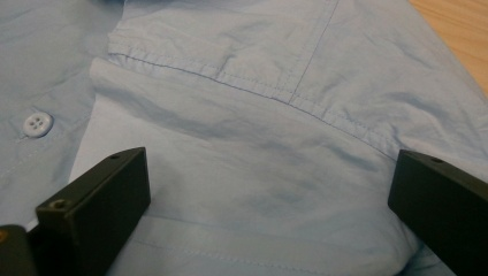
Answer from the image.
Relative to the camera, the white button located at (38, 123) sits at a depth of 10.6 centimetres.
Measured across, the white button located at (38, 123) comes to 1.3 centimetres.
